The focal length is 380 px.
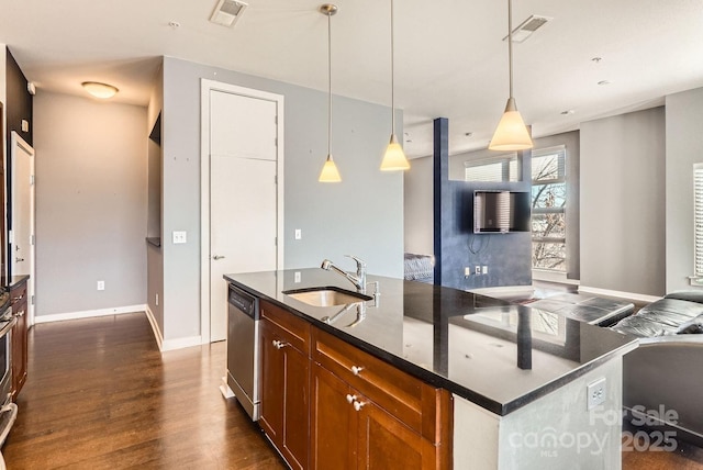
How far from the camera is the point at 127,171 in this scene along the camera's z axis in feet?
17.2

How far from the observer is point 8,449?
6.75 feet

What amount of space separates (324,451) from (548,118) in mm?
6433

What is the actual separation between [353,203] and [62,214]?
3.76 metres

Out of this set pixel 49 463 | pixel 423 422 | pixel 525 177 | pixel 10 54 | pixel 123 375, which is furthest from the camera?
pixel 525 177

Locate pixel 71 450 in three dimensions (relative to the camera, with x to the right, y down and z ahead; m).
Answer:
(-1.53, 1.18, 2.06)

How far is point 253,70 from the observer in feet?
13.5

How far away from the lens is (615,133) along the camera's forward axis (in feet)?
20.1

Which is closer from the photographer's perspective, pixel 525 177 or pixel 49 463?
pixel 49 463

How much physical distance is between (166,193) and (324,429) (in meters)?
3.10

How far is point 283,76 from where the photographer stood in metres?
4.29

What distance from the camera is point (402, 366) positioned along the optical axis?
1.08 meters

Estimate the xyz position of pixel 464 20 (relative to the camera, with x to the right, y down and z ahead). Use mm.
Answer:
(941, -1795, 3146)

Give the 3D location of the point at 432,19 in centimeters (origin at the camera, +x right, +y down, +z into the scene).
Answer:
(67, -179, 312)

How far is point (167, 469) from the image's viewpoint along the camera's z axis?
191 cm

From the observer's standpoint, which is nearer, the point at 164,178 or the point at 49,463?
the point at 49,463

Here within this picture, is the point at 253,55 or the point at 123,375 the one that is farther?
the point at 253,55

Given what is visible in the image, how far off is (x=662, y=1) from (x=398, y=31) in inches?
80.7

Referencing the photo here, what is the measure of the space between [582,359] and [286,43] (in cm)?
349

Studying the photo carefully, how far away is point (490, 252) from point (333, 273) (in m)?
4.80

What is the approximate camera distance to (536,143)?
7723mm

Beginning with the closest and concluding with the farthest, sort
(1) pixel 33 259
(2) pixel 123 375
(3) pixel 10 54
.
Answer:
(2) pixel 123 375 < (3) pixel 10 54 < (1) pixel 33 259

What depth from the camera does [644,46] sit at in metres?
3.67
